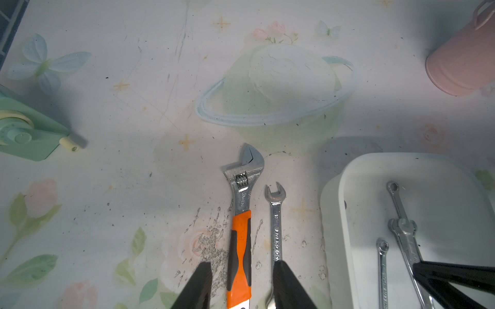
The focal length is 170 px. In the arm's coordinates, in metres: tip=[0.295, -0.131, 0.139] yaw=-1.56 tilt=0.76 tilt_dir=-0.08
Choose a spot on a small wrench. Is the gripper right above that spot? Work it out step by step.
Small wrench: pixel (382, 245)
Going straight down, the gripper lands at: (234, 238)
Error right in the image ~ 0.194 m
Error up in the image ~ -0.011 m
Image right, in the arm's axes = (cos(yaw), sin(yaw)) = (cos(-1.56), sin(-1.56)) = (0.011, -1.000)
Image up, in the arm's axes = (-sin(yaw), cos(yaw)) = (1.000, 0.011)
Move = error right * image right + error up * image up = 0.194 * (0.011, -1.000) + (-0.011) * (1.000, 0.011) = (-0.009, -0.194) m
New position = tip + move = (0.295, -0.131) + (-0.009, -0.194) = (0.286, -0.325) m
Length of the move = sqrt((-0.009)**2 + (-0.194)**2) = 0.194 m
Lined up (within 0.02 m)? 0.194 >= 0.02, so no
